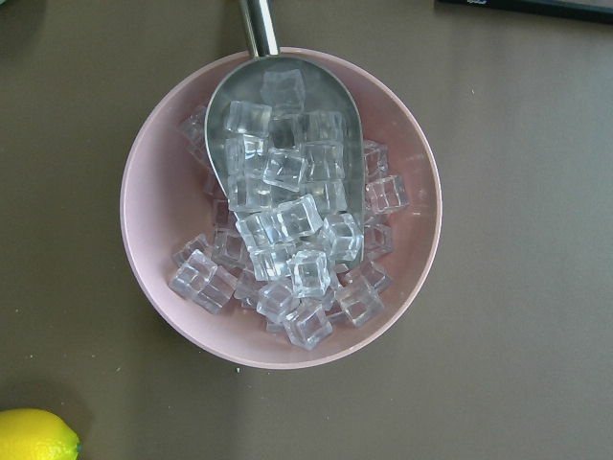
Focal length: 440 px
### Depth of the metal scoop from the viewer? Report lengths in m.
0.253 meters.

